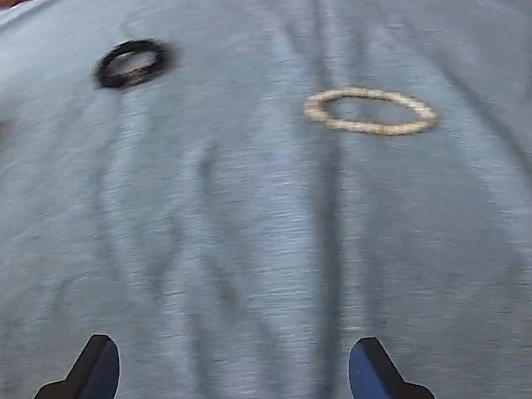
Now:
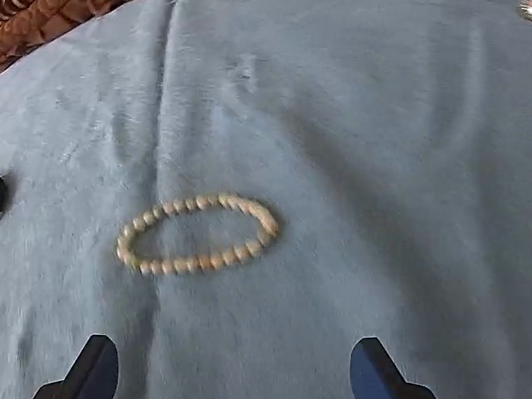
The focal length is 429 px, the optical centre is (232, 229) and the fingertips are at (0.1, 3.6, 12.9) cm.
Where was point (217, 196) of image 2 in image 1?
[385, 93]
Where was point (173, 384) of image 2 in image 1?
[367, 201]
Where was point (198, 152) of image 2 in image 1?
[364, 64]
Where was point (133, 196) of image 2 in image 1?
[315, 79]
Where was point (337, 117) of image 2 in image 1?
[465, 69]
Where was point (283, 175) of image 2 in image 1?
[435, 91]
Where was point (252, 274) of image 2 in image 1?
[417, 142]
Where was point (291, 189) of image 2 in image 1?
[442, 100]
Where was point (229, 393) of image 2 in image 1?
[409, 211]
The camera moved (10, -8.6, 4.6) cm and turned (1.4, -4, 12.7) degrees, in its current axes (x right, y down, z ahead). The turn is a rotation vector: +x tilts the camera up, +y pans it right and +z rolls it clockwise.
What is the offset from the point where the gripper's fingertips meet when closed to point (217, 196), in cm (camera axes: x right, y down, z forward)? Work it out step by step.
Match in image 1: (385, 93)
Lens distortion: too large to triangulate
Estimated depth ≈ 19.7 cm
Right of the camera = (x - centre x) * depth / focal length = (217 - 232) * 19.7 / 429 = -0.7 cm
Down from the camera = (y - centre y) * depth / focal length = (196 - 229) * 19.7 / 429 = -1.5 cm
Offset = (right, down, depth) - fingertips = (-0.7, -1.5, 19.7) - (0.1, 3.6, 12.9) = (-0.8, -5.1, 6.8) cm
Would the fingertips close on that exact spot? no
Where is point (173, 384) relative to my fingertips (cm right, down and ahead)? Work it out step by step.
Match in image 1: (367, 201)
Lens distortion: small
With the camera's turn undone = (367, 201) rotated by (-1.4, 4, -12.7) degrees = (392, 178)
Parallax in x = 392 - 173 = 219 px
Pixels from centre = 392 - 232 = 160 px
Depth = (focal length * move right - pixels from centre * move ahead) / parallax = (429 * 10 - 160 * 4.6) / 219 = (4290 - 736) / 219 = 3554 / 219 = 16.2 cm
Right of the camera ≈ -2.3 cm
Down from the camera ≈ 6.2 cm
Offset = (right, down, depth) - fingertips = (-2.3, 6.2, 16.2) - (0.1, 3.6, 12.9) = (-2.4, 2.6, 3.3) cm
Would the fingertips close on that exact spot? no
